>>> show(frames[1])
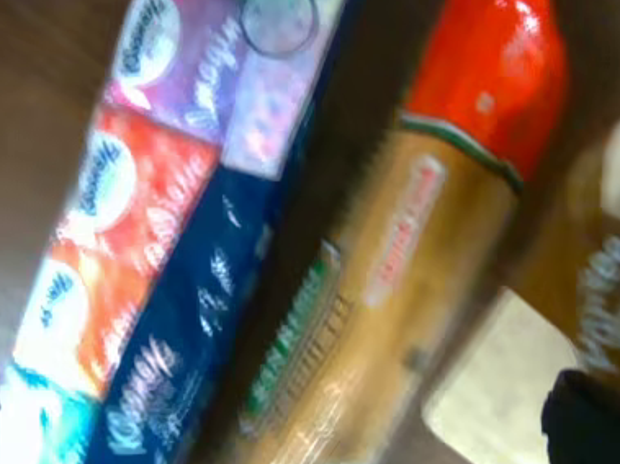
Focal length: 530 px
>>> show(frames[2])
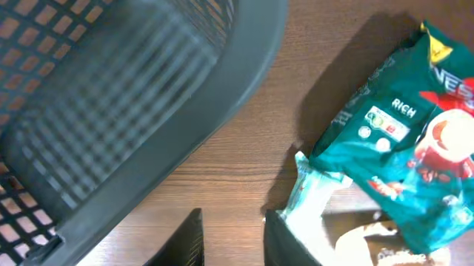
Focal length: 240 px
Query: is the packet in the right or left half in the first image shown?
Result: Right.
